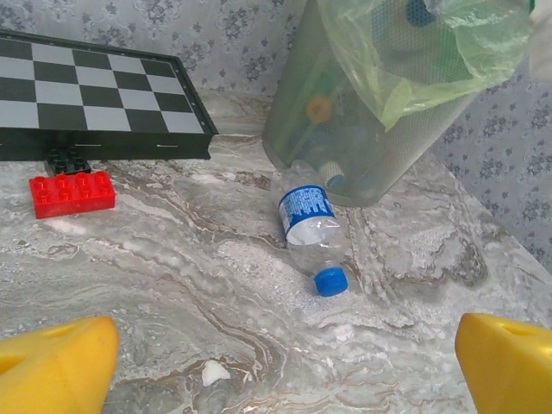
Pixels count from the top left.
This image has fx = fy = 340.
hand lateral shift for the red block	Left by 18.9 centimeters
fingertip advance needed to reach the red block	20.5 centimeters
